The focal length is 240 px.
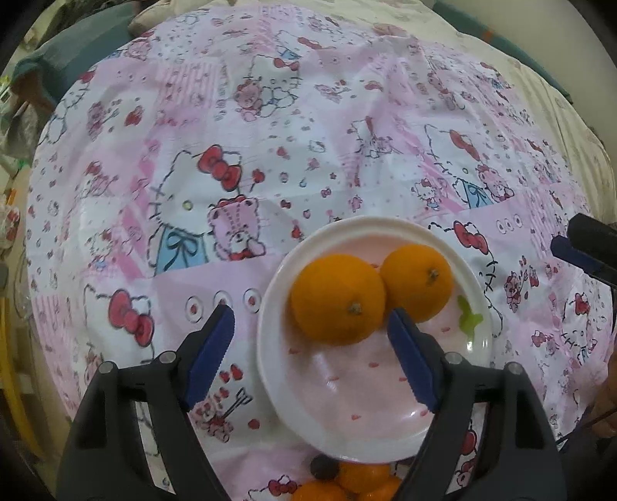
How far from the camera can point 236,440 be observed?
0.126 metres

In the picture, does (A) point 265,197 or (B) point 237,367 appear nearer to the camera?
(B) point 237,367

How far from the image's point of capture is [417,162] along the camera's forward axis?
246 mm

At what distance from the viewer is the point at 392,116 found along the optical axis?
0.275 m

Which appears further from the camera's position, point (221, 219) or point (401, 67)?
point (401, 67)

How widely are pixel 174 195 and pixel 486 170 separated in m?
0.377

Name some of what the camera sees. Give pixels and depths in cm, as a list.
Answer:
- cloth (216,154): 21.0 cm
- plate (270,347): 14.5 cm

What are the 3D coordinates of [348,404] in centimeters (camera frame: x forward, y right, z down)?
(14.9, 2.9, 11.8)

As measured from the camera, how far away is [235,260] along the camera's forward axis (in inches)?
6.86

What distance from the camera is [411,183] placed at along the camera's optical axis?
230 mm

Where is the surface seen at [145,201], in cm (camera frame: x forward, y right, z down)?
(18.0, -15.4, -4.3)

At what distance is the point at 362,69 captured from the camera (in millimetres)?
284

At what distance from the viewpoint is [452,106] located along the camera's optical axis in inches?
11.30

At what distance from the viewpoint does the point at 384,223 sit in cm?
19.6

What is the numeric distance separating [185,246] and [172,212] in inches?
1.44

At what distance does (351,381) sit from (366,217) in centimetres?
13.2

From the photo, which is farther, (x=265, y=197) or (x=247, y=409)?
(x=265, y=197)

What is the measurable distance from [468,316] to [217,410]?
0.222 metres
